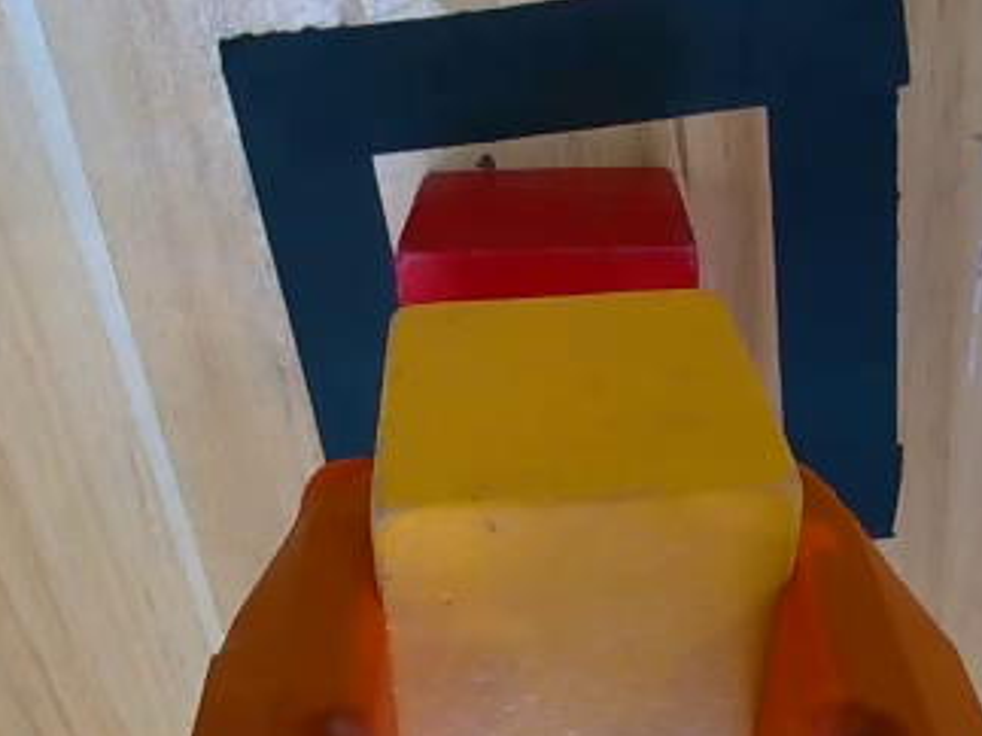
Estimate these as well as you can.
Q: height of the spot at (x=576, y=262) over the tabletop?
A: The spot at (x=576, y=262) is 0.040 meters above the tabletop.
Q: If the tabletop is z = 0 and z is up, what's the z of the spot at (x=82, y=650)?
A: The spot at (x=82, y=650) is 0.000 meters above the tabletop.
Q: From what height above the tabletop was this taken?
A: The camera is 0.188 meters above the tabletop.
